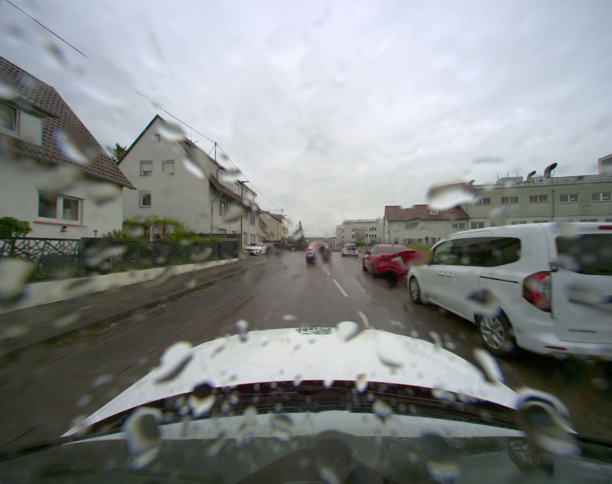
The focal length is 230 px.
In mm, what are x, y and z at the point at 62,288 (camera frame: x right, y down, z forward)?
(-6228, 1199, 5759)

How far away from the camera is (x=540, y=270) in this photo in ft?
8.83

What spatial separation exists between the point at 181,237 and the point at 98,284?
6.84 meters

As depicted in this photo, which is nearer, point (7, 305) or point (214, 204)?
point (7, 305)

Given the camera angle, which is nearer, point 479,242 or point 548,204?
point 479,242

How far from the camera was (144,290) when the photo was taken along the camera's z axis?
714 cm

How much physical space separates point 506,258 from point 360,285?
17.2 feet

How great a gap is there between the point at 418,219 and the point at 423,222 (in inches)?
52.1

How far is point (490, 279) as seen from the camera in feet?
10.7

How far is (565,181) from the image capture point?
4538 cm

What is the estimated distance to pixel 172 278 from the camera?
30.9ft

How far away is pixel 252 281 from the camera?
30.8 feet

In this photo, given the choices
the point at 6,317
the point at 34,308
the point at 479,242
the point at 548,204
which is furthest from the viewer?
the point at 548,204

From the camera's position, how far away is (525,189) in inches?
1764

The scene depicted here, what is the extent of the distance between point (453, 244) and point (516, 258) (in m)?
1.50

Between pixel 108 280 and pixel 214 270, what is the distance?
214 inches

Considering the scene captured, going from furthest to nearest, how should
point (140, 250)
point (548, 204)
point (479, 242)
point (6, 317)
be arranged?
point (548, 204), point (140, 250), point (6, 317), point (479, 242)

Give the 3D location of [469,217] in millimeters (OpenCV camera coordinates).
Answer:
(32585, -4742, 46828)

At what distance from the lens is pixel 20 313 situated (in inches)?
194

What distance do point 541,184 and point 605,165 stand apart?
1849 cm

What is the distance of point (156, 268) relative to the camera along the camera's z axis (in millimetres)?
9019

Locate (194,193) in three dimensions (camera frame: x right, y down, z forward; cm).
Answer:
(-1008, -400, 1991)
